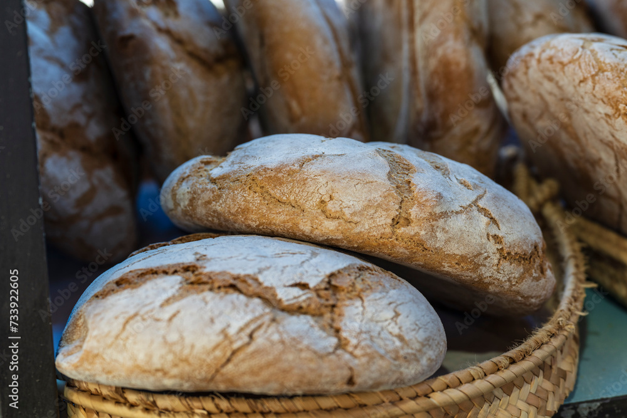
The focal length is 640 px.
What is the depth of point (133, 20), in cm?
65.8
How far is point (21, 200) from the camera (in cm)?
41.3
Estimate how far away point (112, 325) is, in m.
0.42
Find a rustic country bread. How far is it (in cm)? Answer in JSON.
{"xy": [371, 209], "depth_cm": 46.7}
